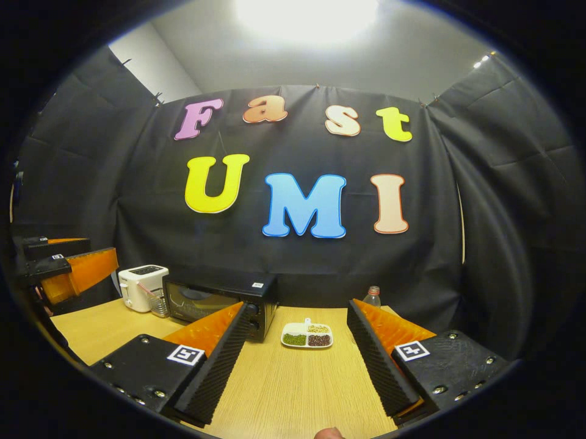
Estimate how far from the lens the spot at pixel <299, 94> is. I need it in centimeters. Around 92.5 cm.
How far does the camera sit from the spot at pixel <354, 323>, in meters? Looks like 0.118 m.
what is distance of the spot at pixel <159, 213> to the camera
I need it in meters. About 0.823 m from the camera.
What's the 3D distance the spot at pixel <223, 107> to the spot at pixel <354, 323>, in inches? Close to 48.9 in.
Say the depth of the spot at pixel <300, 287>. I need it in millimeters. It's about 753 mm away.
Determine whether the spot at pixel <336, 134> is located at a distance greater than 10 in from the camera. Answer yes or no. Yes.
